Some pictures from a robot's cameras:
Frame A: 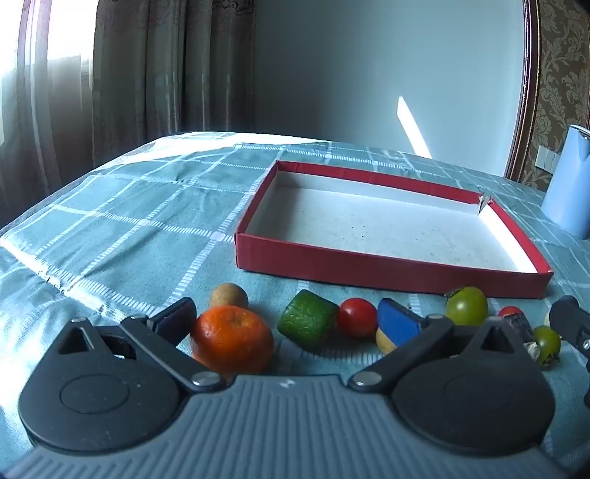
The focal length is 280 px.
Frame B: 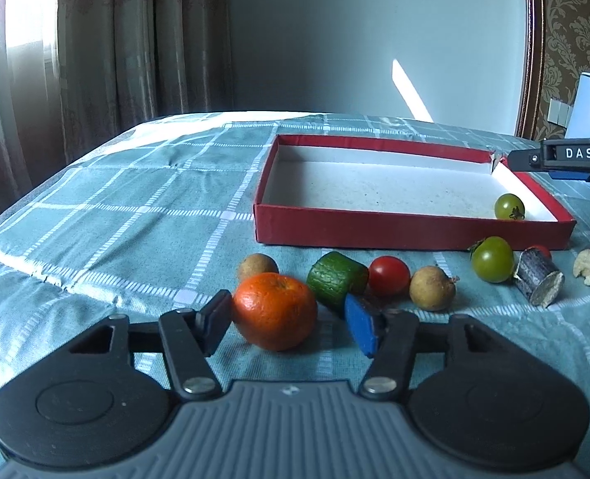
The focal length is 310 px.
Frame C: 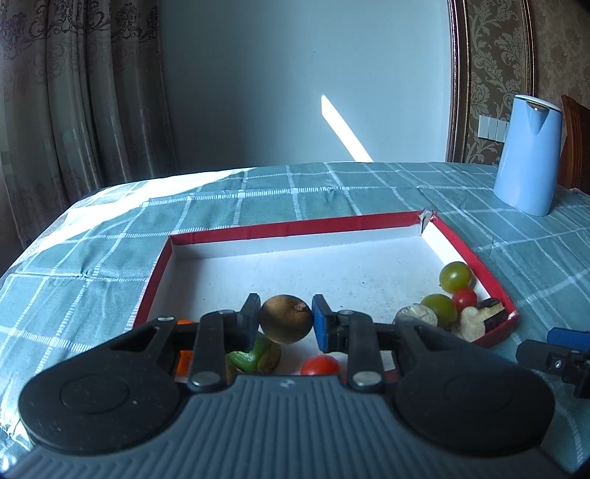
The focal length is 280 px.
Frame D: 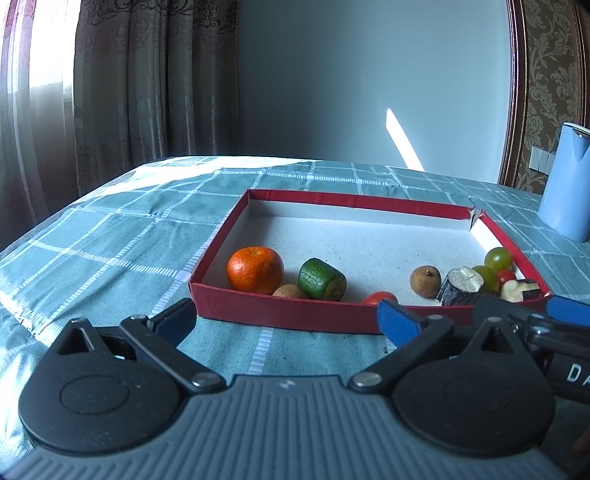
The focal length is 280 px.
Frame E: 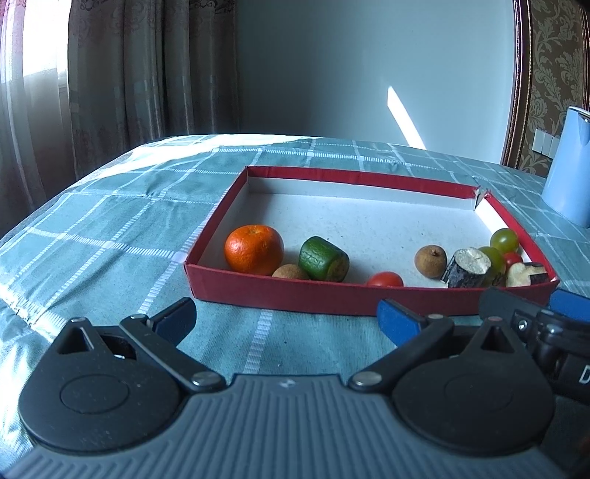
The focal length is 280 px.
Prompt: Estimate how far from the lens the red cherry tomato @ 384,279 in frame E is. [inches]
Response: I'd say 6.9 inches.

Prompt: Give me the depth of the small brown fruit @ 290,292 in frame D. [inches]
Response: It's about 7.3 inches away.

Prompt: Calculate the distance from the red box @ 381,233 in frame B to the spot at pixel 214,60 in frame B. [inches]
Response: It's about 49.2 inches.

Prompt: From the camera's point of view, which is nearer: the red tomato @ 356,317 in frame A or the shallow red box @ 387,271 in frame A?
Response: I'd say the red tomato.

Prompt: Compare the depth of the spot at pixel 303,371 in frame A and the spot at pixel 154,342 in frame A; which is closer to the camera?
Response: The spot at pixel 154,342 in frame A is nearer.

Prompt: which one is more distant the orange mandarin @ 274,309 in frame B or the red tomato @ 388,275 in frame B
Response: The red tomato is further away.

